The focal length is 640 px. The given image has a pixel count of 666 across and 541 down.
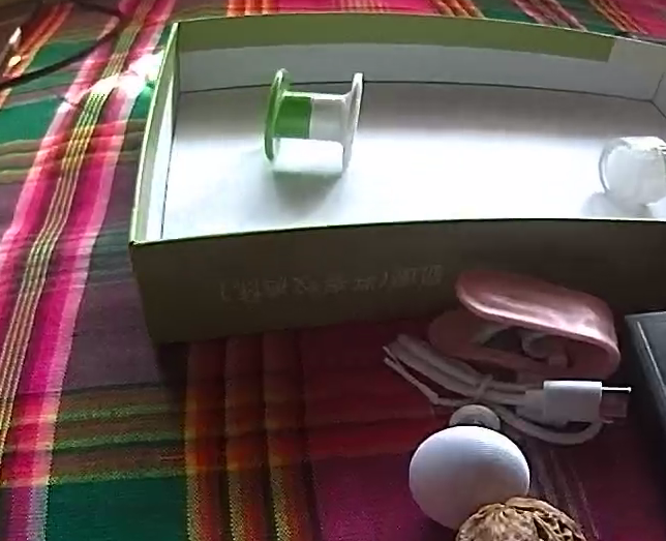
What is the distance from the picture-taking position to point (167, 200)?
217mm

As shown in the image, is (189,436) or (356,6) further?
(356,6)

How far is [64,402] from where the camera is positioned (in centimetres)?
15.9

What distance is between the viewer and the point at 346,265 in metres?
0.162

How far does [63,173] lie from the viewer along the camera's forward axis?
236 mm

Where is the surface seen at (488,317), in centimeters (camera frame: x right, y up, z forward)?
(3.8, -1.1, 15.1)

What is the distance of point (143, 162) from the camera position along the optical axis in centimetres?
17.3

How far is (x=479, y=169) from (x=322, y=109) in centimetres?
6.8

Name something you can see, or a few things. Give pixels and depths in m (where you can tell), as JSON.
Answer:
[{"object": "small clear jar", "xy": [637, 170]}, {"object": "open cardboard box", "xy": [478, 273], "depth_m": 0.160}, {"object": "green spool", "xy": [312, 122], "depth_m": 0.213}]

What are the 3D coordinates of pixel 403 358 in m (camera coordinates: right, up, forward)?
(0.018, -0.022, 0.160)

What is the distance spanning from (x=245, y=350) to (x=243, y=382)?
0.034 feet

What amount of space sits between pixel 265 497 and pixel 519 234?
9.2cm

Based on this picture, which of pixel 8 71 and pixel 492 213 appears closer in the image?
pixel 492 213

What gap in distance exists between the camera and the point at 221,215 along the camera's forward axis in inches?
8.31

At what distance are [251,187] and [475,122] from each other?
102mm

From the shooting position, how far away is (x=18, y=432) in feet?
0.500

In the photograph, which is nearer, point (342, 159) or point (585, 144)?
point (342, 159)

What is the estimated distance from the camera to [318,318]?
0.175 meters
